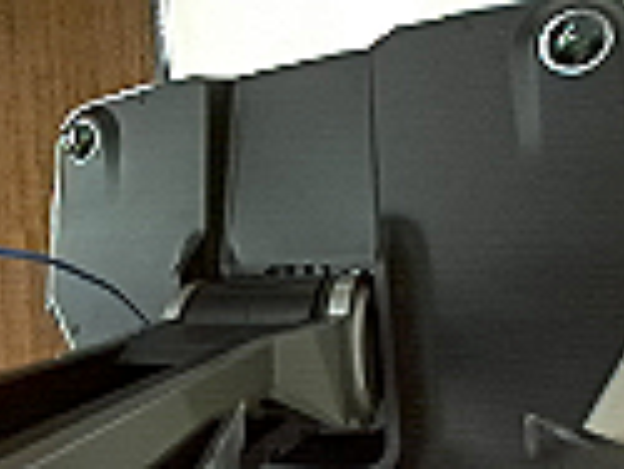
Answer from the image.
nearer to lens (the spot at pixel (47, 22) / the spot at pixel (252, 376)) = spot at pixel (252, 376)
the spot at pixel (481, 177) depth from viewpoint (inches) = 15.1
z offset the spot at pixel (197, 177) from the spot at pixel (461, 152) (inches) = 4.4
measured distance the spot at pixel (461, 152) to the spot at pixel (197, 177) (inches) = 11.1
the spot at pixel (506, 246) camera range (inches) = 14.6
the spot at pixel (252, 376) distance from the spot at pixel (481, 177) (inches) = 10.3
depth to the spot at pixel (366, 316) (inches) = 13.5
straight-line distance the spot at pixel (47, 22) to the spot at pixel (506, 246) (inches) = 39.7
